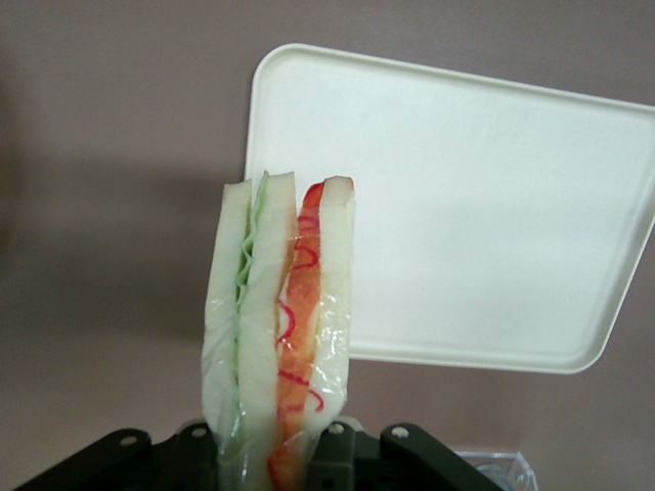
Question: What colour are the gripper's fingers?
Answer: Black

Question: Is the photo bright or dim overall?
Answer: Dim

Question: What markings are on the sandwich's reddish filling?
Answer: It has thin, squiggly pinkish-red lines across it.

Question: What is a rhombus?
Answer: A rhombus is a four-sided shape whose sides are all the same length.

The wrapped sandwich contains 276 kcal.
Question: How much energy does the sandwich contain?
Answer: 276 kcal

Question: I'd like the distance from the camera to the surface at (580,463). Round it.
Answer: 47 cm or so.

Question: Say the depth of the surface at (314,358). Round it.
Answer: 11 cm or so.

